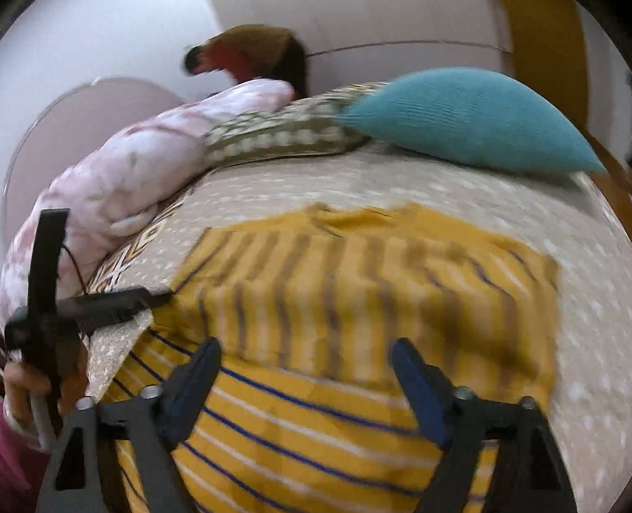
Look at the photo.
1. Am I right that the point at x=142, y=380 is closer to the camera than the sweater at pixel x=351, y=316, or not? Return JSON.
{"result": false}
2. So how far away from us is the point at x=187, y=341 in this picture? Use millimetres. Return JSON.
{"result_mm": 239}
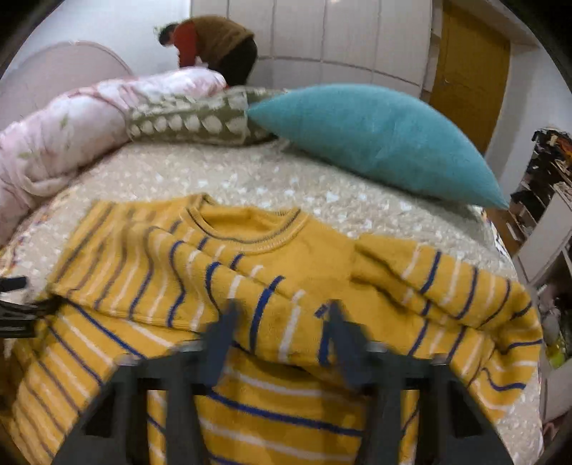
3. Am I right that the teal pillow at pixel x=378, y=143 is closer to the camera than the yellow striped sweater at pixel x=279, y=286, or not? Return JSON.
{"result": false}
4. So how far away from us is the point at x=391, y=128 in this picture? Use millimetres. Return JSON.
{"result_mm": 252}
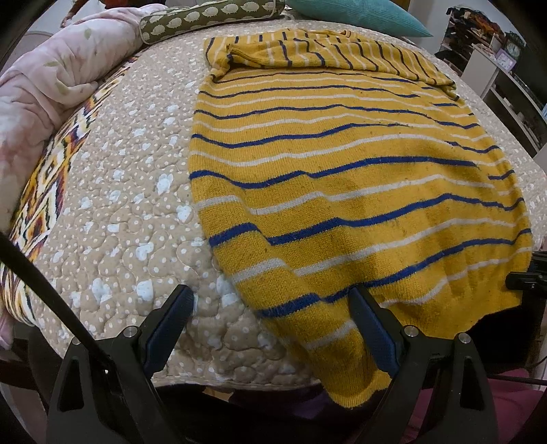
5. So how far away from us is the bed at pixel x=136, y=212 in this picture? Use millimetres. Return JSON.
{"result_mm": 134}
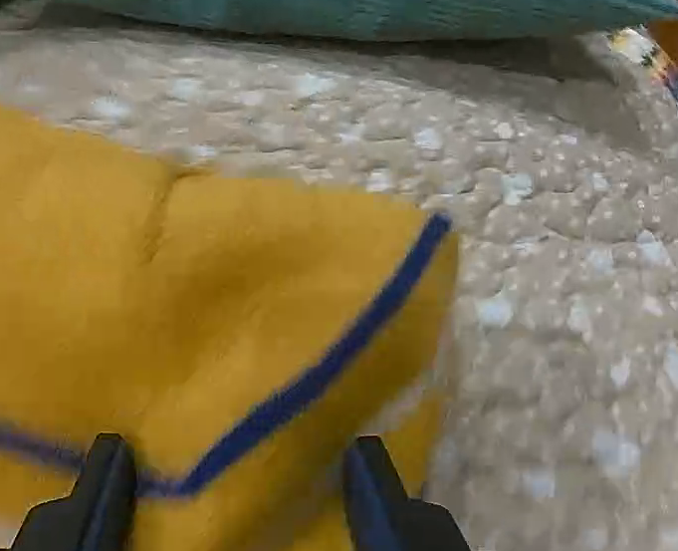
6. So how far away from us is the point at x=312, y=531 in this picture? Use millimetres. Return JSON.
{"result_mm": 108}
